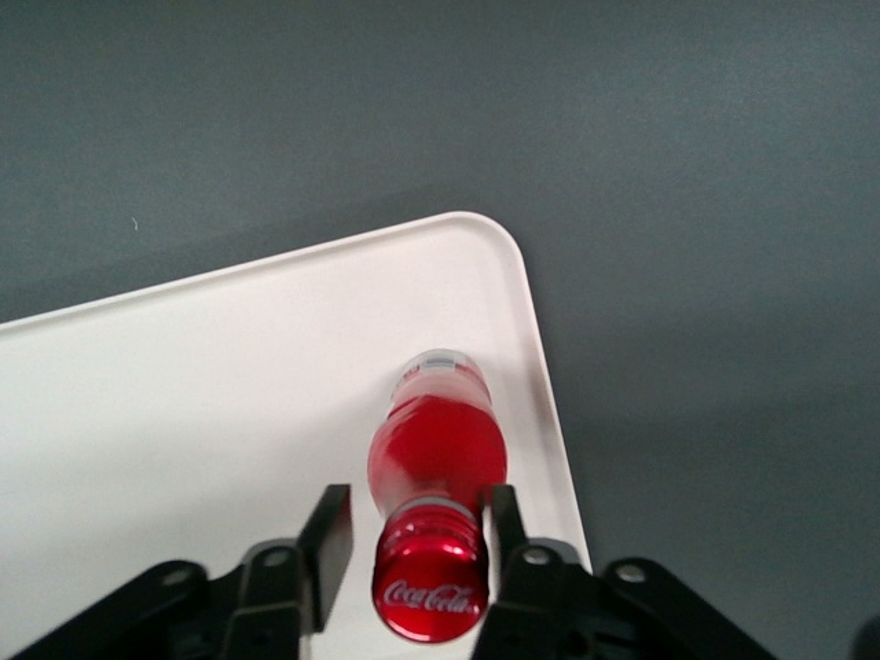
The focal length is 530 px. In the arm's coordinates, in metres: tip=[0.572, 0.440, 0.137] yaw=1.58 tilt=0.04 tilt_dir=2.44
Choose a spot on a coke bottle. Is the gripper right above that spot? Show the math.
Coke bottle: pixel (431, 446)
Going straight down, the gripper lands at: (413, 512)
Offset right in the picture ≈ 0.006 m
Offset up in the picture ≈ 0.016 m
Picture right, in the arm's axes = (cos(yaw), sin(yaw)) = (cos(1.58), sin(1.58)) = (-0.009, 1.000)
Picture up, in the arm's axes = (-sin(yaw), cos(yaw)) = (-1.000, -0.009)
Move = offset right × picture right + offset up × picture up = 0.006 × (-0.009, 1.000) + 0.016 × (-1.000, -0.009) = (-0.016, 0.006) m
Goal = tip + move = (0.572, 0.440) + (-0.016, 0.006) = (0.556, 0.446) m
Length of the move = √((-0.016)² + 0.006²) = 0.017 m
Lined up (within 0.02 m)? 0.017 < 0.02, so yes
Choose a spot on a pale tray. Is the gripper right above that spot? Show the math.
Pale tray: pixel (208, 399)
Going straight down, the gripper lands at: (413, 512)
Offset right in the picture ≈ -0.123 m
Offset up in the picture ≈ 0.002 m
Picture right, in the arm's axes = (cos(yaw), sin(yaw)) = (cos(1.58), sin(1.58)) = (-0.009, 1.000)
Picture up, in the arm's axes = (-sin(yaw), cos(yaw)) = (-1.000, -0.009)
Move = offset right × picture right + offset up × picture up = -0.123 × (-0.009, 1.000) + 0.002 × (-1.000, -0.009) = (-0.001, -0.123) m
Goal = tip + move = (0.572, 0.440) + (-0.001, -0.123) = (0.571, 0.317) m
Length of the move = √((-0.001)² + (-0.123)²) = 0.123 m
Lined up (within 0.02 m)? 0.123 ≥ 0.02, so no
